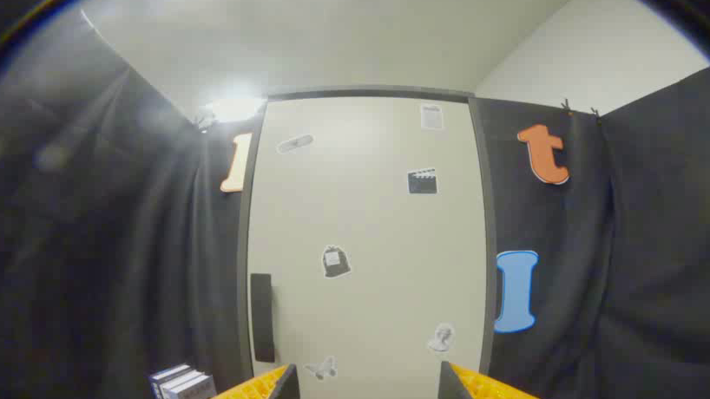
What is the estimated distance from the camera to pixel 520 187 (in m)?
0.963

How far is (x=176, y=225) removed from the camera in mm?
990

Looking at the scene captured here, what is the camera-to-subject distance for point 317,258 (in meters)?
0.393

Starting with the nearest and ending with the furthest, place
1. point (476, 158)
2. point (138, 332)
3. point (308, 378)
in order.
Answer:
1. point (308, 378)
2. point (476, 158)
3. point (138, 332)

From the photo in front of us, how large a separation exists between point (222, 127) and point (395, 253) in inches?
47.77

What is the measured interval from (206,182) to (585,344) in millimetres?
1698

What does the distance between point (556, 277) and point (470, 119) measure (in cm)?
82.1

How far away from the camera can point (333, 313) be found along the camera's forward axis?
14.46 inches

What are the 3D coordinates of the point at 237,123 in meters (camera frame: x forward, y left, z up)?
(1.243, 0.554, 0.439)

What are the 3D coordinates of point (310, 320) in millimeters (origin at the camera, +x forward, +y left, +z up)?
(366, 67, -194)

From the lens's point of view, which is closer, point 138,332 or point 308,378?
point 308,378

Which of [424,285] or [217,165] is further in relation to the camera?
[217,165]

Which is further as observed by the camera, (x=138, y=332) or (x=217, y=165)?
(x=217, y=165)

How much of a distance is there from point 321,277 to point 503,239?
31.52 inches

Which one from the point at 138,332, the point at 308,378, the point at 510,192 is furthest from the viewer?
the point at 510,192

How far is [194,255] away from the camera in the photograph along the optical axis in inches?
38.71

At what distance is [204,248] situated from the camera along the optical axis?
39.62 inches

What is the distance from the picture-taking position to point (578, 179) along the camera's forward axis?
2.931ft

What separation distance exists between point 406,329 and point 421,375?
0.089m

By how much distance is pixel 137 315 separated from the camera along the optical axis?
699 mm

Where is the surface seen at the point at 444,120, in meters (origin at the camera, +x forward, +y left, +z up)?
(0.455, -0.148, 0.162)

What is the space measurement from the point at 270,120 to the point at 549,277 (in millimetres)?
1060

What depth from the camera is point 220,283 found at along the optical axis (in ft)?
3.175
